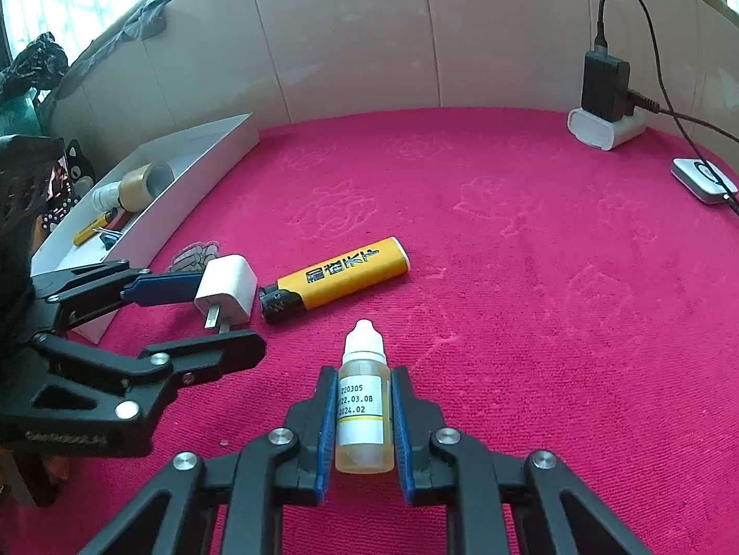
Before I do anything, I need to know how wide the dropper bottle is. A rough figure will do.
0.02 metres

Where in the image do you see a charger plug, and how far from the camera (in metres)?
<227, 289>, 0.15 metres

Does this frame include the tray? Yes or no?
Yes

